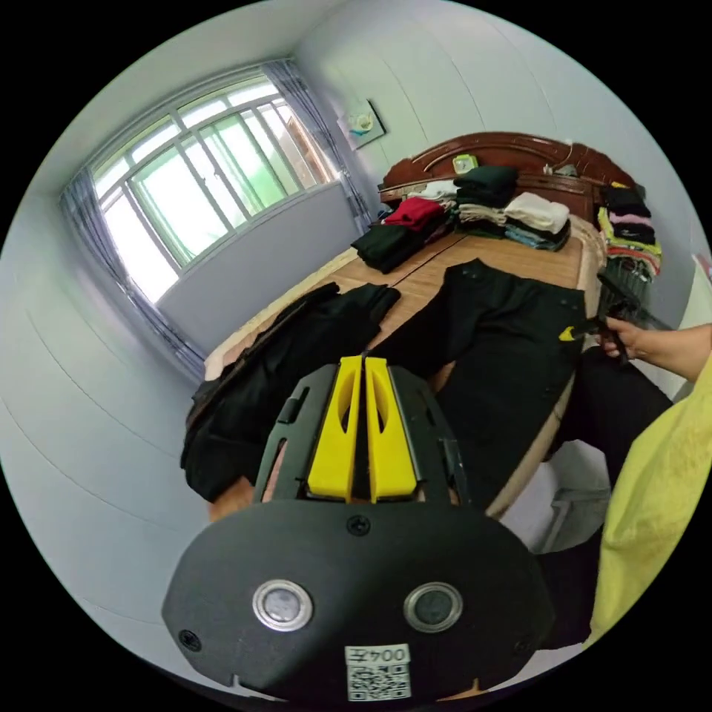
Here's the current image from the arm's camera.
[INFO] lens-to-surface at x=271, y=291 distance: 1965 millimeters.
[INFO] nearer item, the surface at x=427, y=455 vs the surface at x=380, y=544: The surface at x=380, y=544.
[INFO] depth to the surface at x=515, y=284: 549 millimeters.
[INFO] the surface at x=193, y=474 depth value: 453 millimeters.
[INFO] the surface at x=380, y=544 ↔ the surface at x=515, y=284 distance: 784 millimeters.
